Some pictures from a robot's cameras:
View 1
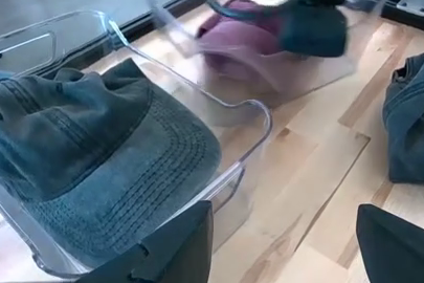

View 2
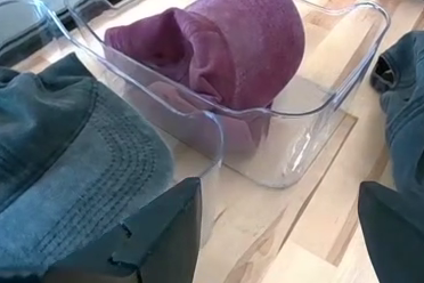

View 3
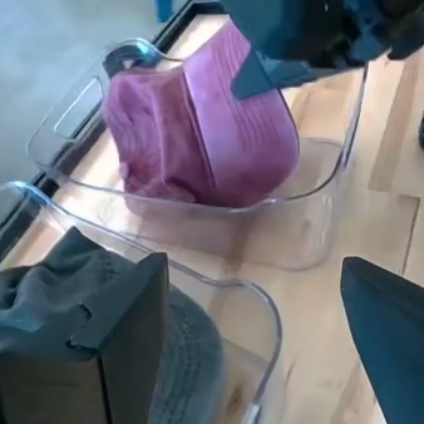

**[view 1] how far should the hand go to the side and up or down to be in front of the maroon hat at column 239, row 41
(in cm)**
left by 3.1 / up by 4.9

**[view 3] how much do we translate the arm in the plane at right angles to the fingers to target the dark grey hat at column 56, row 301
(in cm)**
left by 11.6 / down by 9.2

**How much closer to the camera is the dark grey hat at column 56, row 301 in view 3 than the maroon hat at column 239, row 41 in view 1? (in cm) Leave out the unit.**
9.2

